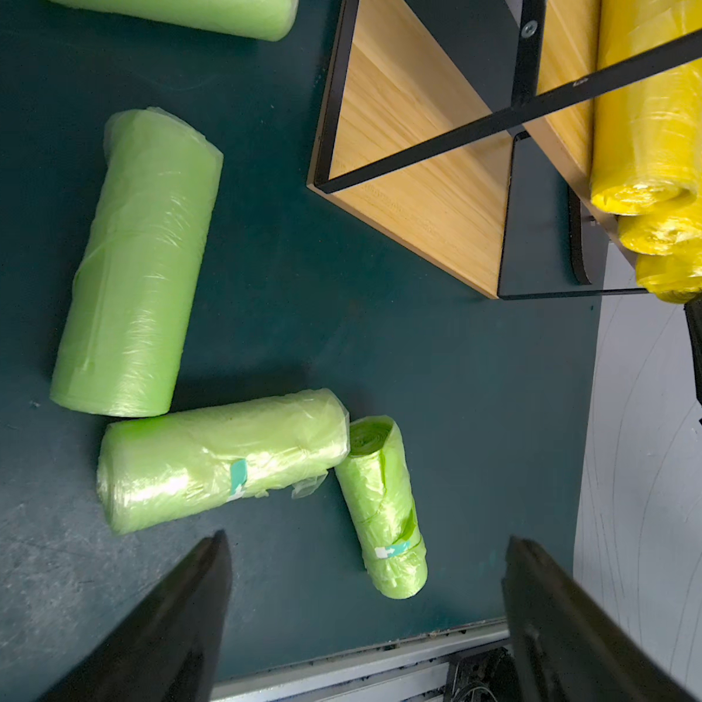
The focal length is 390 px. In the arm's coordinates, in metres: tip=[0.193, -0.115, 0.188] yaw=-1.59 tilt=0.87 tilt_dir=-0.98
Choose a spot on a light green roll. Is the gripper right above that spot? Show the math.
Light green roll: at (186, 461)
Where the gripper would land: (175, 446)
Error right in the picture ≈ 0.005 m
Error up in the picture ≈ -0.008 m
Picture right, in the arm's axes = (cos(yaw), sin(yaw)) = (cos(-1.59), sin(-1.59)) = (-0.019, -1.000)
Picture up, in the arm's axes = (-sin(yaw), cos(yaw)) = (1.000, -0.019)
Move = error right * picture right + error up * picture up = 0.005 * (-0.019, -1.000) + (-0.008) * (1.000, -0.019) = (-0.008, -0.005) m
New position = tip + move = (0.193, -0.115) + (-0.008, -0.005) = (0.185, -0.120) m
Distance to move = sqrt((-0.008)^2 + (-0.005)^2) = 0.009 m
Lined up (within 0.02 m)? 0.009 < 0.02, so yes
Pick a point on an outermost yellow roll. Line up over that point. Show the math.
Outermost yellow roll: at (650, 118)
Where the gripper would land: (175, 446)
Error right in the picture ≈ 0.165 m
Error up in the picture ≈ 0.149 m
Picture right, in the arm's axes = (cos(yaw), sin(yaw)) = (cos(-1.59), sin(-1.59)) = (-0.019, -1.000)
Picture up, in the arm's axes = (-sin(yaw), cos(yaw)) = (1.000, -0.019)
Move = error right * picture right + error up * picture up = 0.165 * (-0.019, -1.000) + 0.149 * (1.000, -0.019) = (0.146, -0.168) m
New position = tip + move = (0.193, -0.115) + (0.146, -0.168) = (0.339, -0.283) m
Distance to move = sqrt(0.146^2 + (-0.168)^2) = 0.223 m
Lined up already (within 0.02 m)? 0.223 >= 0.02, so no
